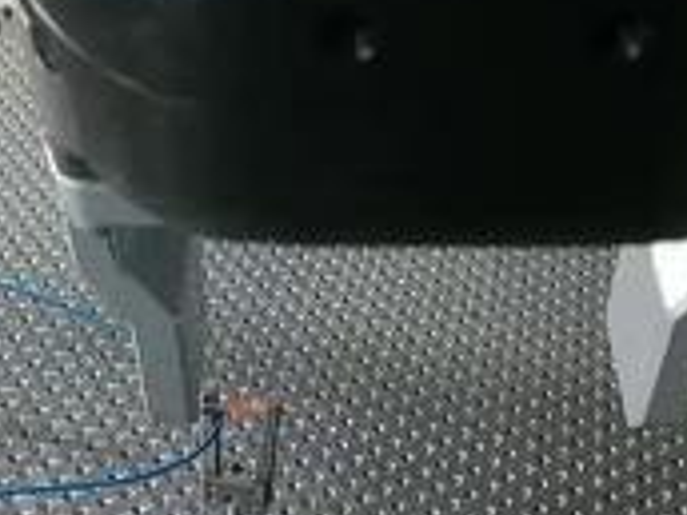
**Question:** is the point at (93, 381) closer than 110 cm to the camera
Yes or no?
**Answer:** Yes

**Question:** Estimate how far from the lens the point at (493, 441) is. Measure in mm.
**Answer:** ~734 mm

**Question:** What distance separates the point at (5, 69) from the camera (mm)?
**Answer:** ~1056 mm

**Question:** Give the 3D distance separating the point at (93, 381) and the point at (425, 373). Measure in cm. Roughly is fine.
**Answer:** ~21 cm

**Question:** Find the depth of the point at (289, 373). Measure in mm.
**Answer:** ~768 mm

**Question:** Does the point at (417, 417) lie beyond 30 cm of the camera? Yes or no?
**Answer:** Yes

